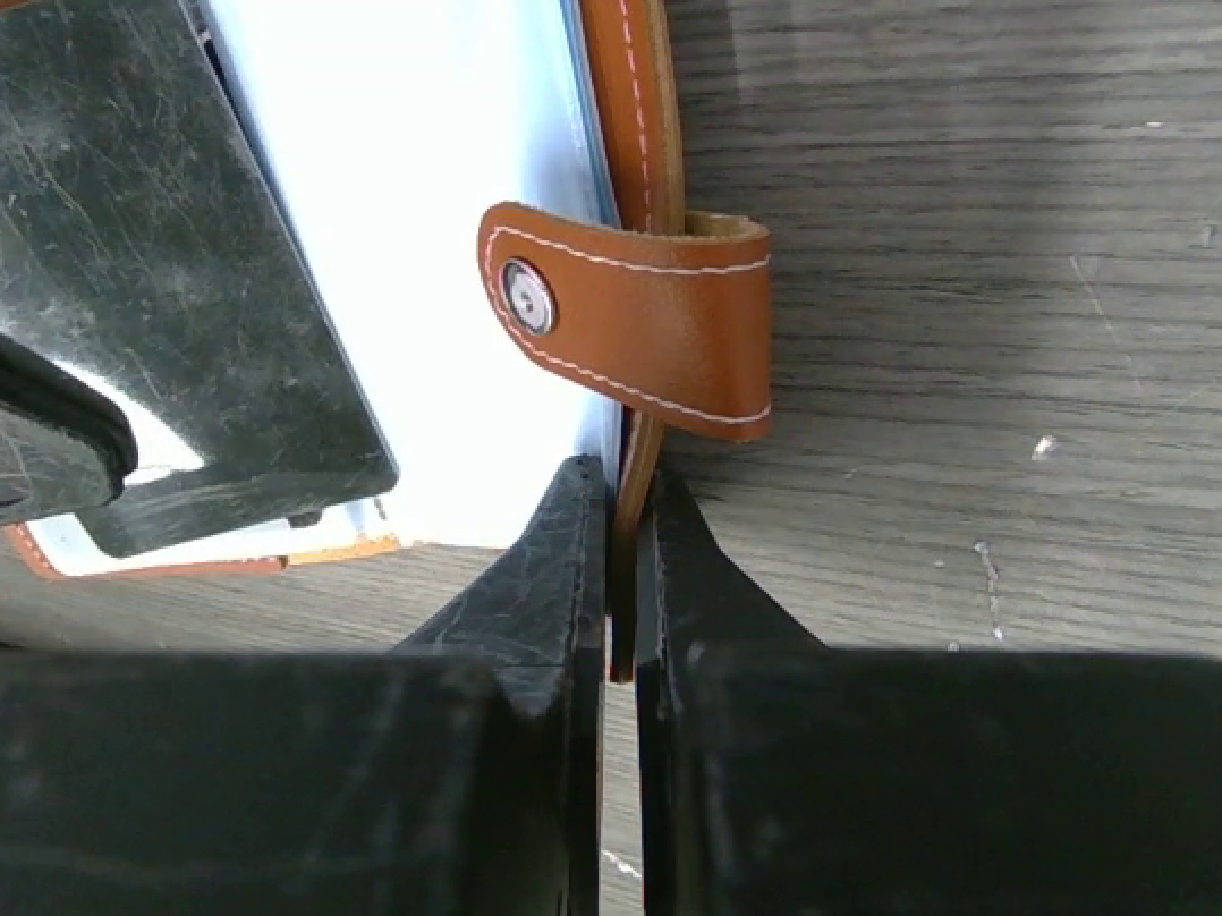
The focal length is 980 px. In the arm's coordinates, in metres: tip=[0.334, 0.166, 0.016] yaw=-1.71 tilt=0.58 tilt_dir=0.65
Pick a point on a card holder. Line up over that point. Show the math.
Card holder: at (651, 336)
Spot straight below the gripper: (641, 469)
Offset right in the picture ≈ 0.017 m
Offset up in the picture ≈ 0.041 m
Picture right, in the arm's axes = (cos(yaw), sin(yaw)) = (cos(-1.71), sin(-1.71)) = (-0.139, -0.990)
Picture up, in the arm's axes = (-sin(yaw), cos(yaw)) = (0.990, -0.139)
Move = offset right * picture right + offset up * picture up = 0.017 * (-0.139, -0.990) + 0.041 * (0.990, -0.139) = (0.038, -0.023) m
Goal = tip + move = (0.334, 0.166) + (0.038, -0.023) = (0.372, 0.143) m
Length of the move = sqrt(0.038^2 + (-0.023)^2) = 0.044 m
Lined up before the move (within 0.02 m)? 0.044 >= 0.02, so no
